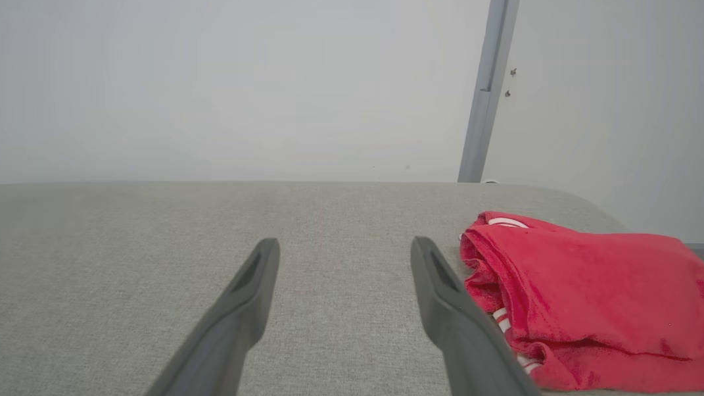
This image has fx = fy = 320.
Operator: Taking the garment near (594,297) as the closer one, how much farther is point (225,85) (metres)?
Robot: 0.321 m
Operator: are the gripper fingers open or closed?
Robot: Open
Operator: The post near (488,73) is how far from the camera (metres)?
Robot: 0.595 m
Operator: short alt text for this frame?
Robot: Red cloth on a grey surface, gripper in front
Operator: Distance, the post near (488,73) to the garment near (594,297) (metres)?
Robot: 0.482 m
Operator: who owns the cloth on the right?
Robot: Can't tell from the photo
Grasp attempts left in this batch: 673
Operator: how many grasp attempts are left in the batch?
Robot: There are 673 grasp attempts left.
